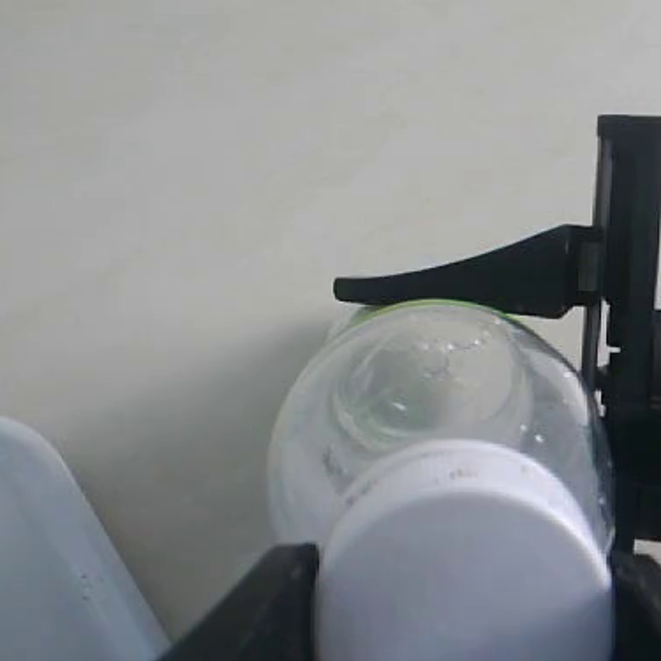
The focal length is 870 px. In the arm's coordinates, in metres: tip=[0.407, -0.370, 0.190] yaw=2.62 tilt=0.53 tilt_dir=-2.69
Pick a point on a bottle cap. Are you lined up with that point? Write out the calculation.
Bottle cap: at (464, 609)
Going straight down, the gripper lands at: (286, 512)
Error right in the picture ≈ -0.007 m (measured in the arm's xy plane; from this camera angle, the point appears right of the landing spot)
Error up in the picture ≈ 0.004 m
Picture right, in the arm's axes = (cos(yaw), sin(yaw)) = (cos(2.62), sin(2.62)) = (-0.867, 0.498)
Picture up, in the arm's axes = (-sin(yaw), cos(yaw)) = (-0.498, -0.867)
Move = error right × picture right + error up × picture up = -0.007 × (-0.867, 0.498) + 0.004 × (-0.498, -0.867) = (0.004, -0.007) m
Target = tip + move = (0.407, -0.370) + (0.004, -0.007) = (0.411, -0.377) m
Length of the move = √(0.004² + (-0.007)²) = 0.008 m
Lined up (within 0.02 m)? 0.008 < 0.02, so yes
